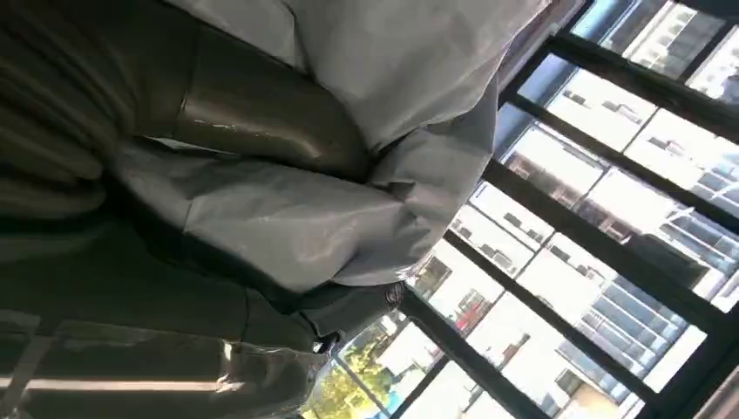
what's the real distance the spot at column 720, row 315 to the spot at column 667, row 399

~0.55 metres.

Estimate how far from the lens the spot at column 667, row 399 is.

~1.99 metres.

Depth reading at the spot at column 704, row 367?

~1.96 metres.

